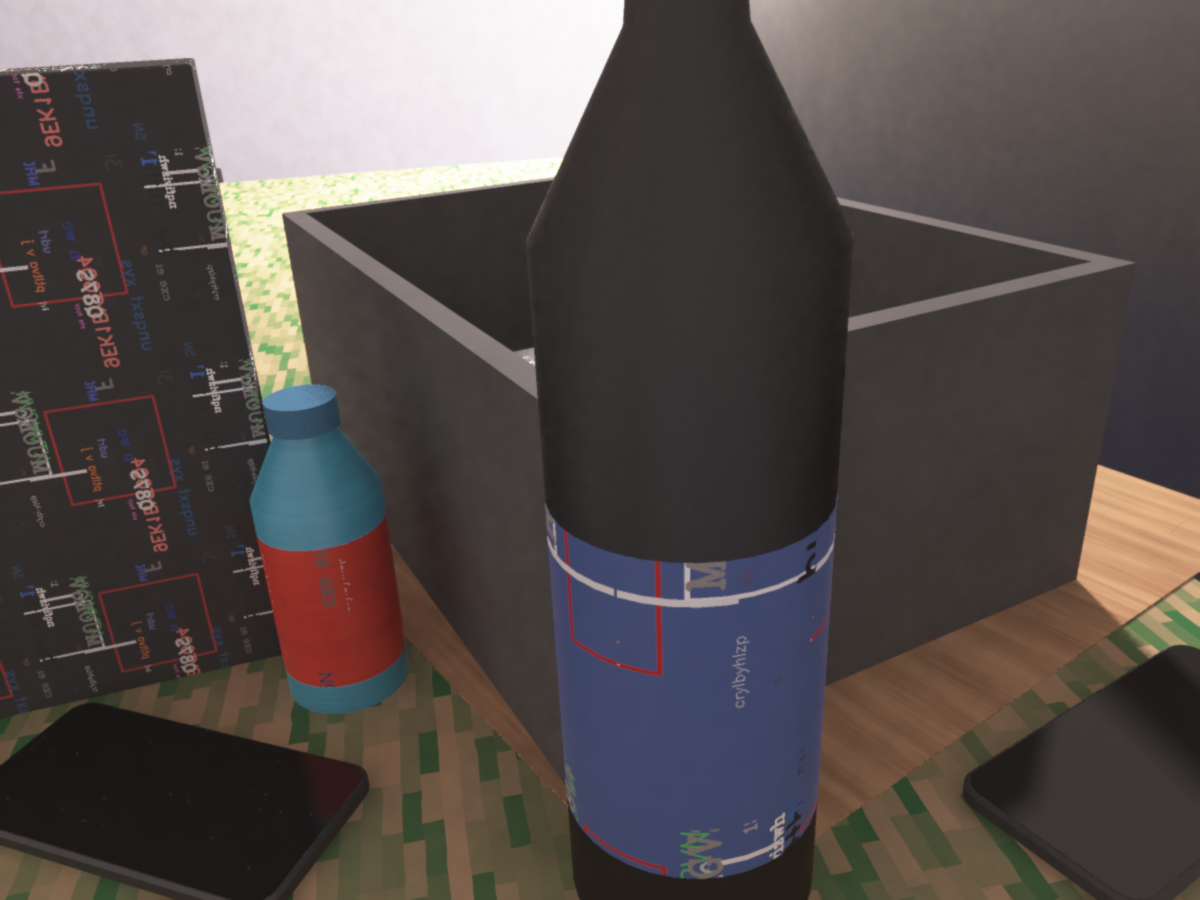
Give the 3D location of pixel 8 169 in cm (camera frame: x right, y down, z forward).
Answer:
(-22.5, -10.7, 37.7)

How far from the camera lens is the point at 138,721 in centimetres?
44.2

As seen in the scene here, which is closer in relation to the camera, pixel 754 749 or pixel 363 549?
pixel 754 749

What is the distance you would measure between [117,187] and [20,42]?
4210 mm

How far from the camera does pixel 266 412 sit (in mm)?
411

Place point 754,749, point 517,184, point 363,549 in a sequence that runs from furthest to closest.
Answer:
point 517,184 > point 363,549 > point 754,749

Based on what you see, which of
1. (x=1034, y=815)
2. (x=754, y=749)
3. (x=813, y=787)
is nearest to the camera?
(x=754, y=749)

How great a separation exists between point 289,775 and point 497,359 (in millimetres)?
192

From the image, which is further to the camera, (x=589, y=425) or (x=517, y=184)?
(x=517, y=184)

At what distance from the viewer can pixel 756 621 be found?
27.4cm

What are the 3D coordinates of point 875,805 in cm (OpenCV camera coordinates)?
(10.8, 13.9, 39.0)

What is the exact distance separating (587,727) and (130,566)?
0.847 feet

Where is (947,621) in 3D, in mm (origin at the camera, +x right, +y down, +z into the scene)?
(169, 83, 483)

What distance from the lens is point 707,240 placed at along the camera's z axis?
23.1 cm

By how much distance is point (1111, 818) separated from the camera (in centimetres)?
36.8

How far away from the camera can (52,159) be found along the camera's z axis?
15.00 inches

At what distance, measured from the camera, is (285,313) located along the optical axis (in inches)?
41.13

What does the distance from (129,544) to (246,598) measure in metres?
0.06

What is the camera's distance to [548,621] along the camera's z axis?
1.236 ft

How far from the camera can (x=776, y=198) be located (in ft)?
0.77

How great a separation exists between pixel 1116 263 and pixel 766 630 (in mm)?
294

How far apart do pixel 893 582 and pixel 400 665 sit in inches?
9.12

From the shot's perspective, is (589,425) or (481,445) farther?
(481,445)
